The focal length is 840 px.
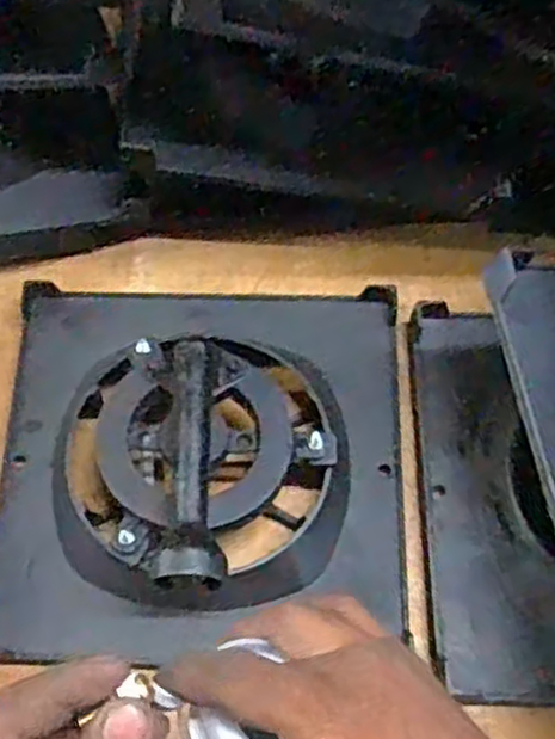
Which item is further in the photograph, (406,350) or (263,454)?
(406,350)

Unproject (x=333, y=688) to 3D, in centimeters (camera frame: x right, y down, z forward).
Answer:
(1.9, 10.6, 27.3)

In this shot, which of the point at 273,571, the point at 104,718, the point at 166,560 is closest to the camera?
the point at 104,718

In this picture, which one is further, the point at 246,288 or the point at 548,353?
the point at 246,288

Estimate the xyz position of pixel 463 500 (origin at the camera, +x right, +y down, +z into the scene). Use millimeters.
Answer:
(133, 97, 617)

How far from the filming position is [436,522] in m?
0.615

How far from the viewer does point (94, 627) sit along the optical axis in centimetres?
56.4

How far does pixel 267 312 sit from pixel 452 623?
0.278 m

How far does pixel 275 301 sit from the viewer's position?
69.0cm

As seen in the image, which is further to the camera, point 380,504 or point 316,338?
point 316,338

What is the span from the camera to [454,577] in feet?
1.944

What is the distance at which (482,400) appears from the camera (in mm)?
641

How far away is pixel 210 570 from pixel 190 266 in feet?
1.039

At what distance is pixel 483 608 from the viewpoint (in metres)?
0.576

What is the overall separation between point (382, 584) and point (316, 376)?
0.170m

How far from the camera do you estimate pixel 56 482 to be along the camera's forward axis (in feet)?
2.009

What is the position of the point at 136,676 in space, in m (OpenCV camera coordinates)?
(-0.047, 0.104, 0.272)

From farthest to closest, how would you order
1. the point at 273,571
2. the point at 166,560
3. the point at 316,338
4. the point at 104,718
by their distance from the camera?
1. the point at 316,338
2. the point at 273,571
3. the point at 166,560
4. the point at 104,718

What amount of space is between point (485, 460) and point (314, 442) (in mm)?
130

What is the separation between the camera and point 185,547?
49.9cm

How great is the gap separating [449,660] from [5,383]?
396 mm

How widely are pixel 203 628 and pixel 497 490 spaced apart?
0.230m

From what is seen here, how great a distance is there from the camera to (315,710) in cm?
26.4
